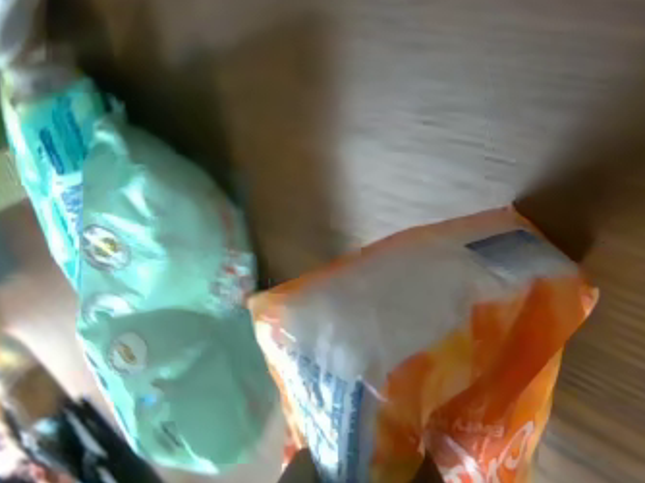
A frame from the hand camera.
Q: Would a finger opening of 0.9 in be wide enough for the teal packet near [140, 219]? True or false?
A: False
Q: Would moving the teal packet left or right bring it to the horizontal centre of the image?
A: Right
